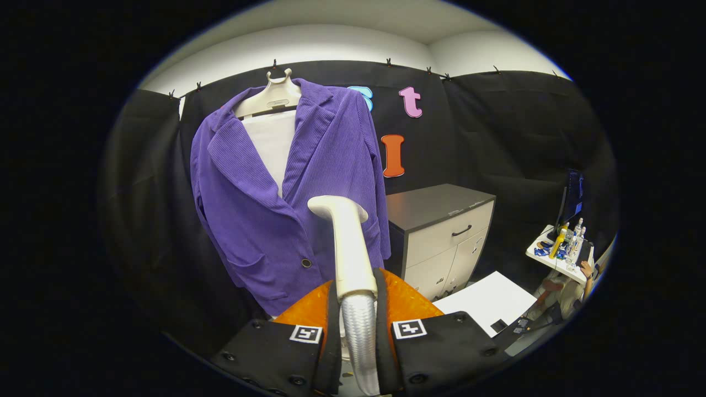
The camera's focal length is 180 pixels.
Of the spot at pixel 424,93 and the steamer handle at 353,258, the more distant from the viewpoint is the spot at pixel 424,93.
Comparing the purple jacket at 272,188 and the cabinet at 441,231, the more distant object is the cabinet.
Out of the spot at pixel 333,187 and the spot at pixel 417,144, the one further from the camera is the spot at pixel 417,144.
The distance from the camera to the spot at pixel 271,278 comes out to fourteen inches.
The picture puts the spot at pixel 294,223 at a depth of fourteen inches.
